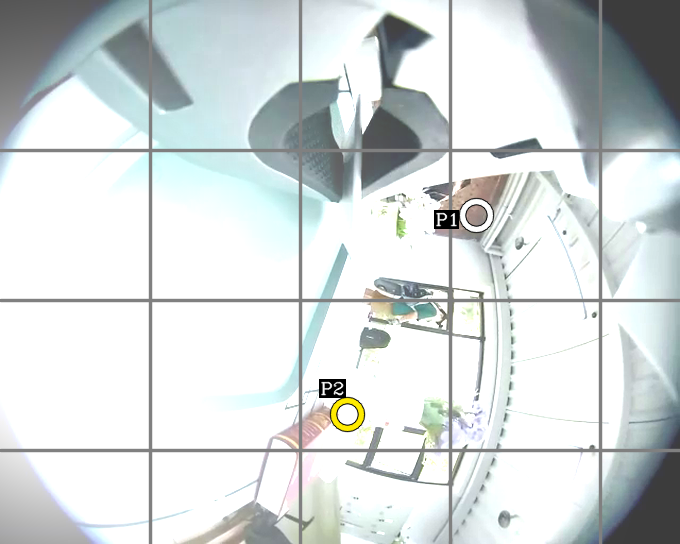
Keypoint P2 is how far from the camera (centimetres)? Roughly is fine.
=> about 26 centimetres
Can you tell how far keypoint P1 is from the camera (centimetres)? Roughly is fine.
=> about 251 centimetres
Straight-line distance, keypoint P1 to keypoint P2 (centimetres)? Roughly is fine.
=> about 376 centimetres
